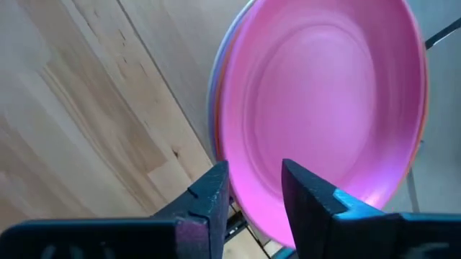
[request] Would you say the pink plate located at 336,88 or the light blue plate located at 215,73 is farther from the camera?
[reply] pink plate
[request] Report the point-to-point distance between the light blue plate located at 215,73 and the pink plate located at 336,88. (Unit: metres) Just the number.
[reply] 0.107
